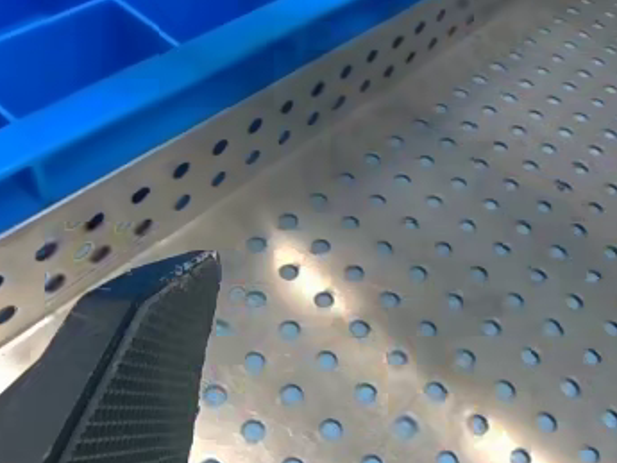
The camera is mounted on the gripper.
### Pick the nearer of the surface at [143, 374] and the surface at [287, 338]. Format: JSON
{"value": "surface at [143, 374]"}

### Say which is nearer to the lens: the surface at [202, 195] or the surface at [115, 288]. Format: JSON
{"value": "surface at [115, 288]"}

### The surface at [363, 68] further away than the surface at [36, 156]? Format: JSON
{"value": true}

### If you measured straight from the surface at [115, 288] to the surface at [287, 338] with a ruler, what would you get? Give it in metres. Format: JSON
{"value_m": 0.152}

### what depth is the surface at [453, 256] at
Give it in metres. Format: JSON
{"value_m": 0.263}

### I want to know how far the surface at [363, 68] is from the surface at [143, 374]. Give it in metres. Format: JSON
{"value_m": 0.228}

